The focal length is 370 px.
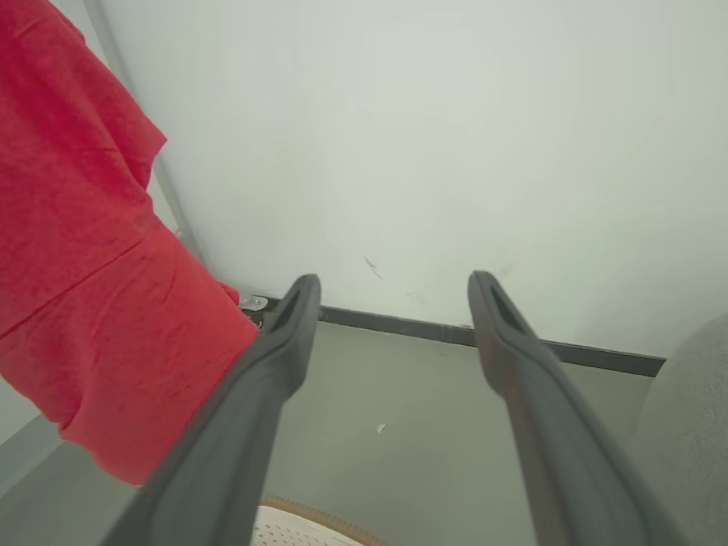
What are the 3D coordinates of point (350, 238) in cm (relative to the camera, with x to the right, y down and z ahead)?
(-2.5, -7.1, 76.2)

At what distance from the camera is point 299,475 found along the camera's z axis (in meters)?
0.61

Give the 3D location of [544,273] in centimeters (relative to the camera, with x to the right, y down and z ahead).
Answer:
(30.7, 0.0, 62.6)

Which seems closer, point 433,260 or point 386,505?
point 386,505

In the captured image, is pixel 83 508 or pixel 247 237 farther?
pixel 247 237

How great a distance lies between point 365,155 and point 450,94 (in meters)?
0.17

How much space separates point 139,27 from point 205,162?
26.6 cm

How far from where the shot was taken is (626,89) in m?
0.44

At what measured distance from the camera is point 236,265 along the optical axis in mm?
949

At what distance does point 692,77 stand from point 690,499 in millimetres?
447

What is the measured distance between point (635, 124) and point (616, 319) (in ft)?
1.06

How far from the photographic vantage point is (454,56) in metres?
0.51

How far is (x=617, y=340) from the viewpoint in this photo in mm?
639

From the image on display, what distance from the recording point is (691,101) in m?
0.42

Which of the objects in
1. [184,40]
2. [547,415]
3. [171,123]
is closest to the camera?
[547,415]

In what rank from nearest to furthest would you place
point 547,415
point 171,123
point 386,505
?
point 547,415, point 386,505, point 171,123

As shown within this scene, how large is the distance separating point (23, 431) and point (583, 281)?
3.361 ft

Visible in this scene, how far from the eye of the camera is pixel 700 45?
0.39 meters

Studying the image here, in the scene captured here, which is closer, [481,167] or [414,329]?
[481,167]

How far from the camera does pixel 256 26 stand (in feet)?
1.98

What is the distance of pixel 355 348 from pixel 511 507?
1.399 feet

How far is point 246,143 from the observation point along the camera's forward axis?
73.8cm

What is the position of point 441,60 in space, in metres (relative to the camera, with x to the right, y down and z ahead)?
(0.109, -0.299, 0.516)
